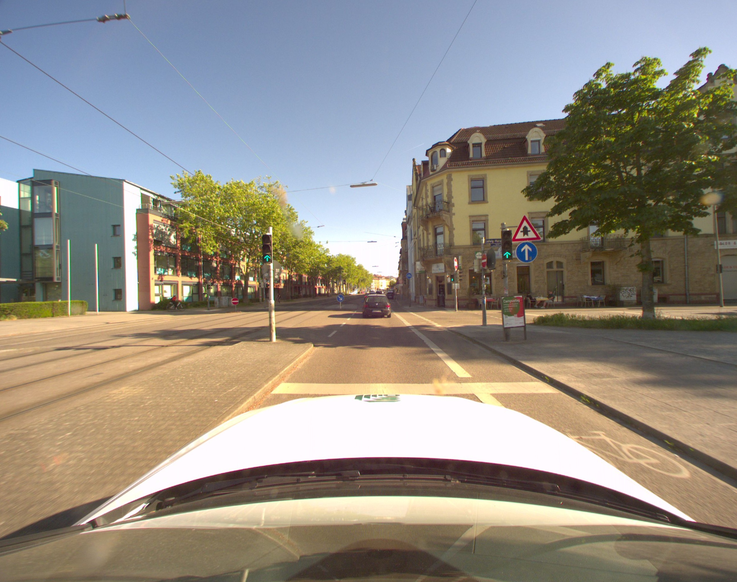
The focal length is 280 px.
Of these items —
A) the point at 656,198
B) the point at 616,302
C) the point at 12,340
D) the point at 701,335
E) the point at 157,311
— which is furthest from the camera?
the point at 157,311

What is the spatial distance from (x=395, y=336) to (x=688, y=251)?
25.7 m

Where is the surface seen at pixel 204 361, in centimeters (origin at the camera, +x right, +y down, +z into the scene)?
(-352, 148, 575)

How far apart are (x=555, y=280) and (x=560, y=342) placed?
1770cm

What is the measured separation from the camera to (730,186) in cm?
768

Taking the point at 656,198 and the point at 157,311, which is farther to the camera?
the point at 157,311

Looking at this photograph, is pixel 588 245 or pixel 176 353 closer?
pixel 176 353

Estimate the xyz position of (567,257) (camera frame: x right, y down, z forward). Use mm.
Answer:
(15270, -2450, 21679)

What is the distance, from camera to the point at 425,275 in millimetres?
27848

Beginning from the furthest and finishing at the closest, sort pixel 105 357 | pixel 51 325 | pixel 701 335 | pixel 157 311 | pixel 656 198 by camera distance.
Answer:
pixel 157 311 > pixel 51 325 > pixel 656 198 > pixel 701 335 > pixel 105 357

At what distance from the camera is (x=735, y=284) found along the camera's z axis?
20.4 m

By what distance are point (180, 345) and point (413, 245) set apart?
31388 mm

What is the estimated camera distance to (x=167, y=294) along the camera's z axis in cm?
3194

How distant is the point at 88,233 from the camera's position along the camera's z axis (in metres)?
28.1

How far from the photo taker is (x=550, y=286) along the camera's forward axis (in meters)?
22.1

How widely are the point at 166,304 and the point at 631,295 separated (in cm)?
4207

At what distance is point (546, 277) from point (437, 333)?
54.3ft

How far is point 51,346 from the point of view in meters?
8.81

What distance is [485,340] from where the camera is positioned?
26.7 feet

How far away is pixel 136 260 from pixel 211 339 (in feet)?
92.1

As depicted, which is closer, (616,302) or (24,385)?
(24,385)

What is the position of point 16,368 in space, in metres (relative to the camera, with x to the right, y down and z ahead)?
(-7.81, 1.70, 6.03)

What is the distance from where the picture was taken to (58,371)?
5694 mm
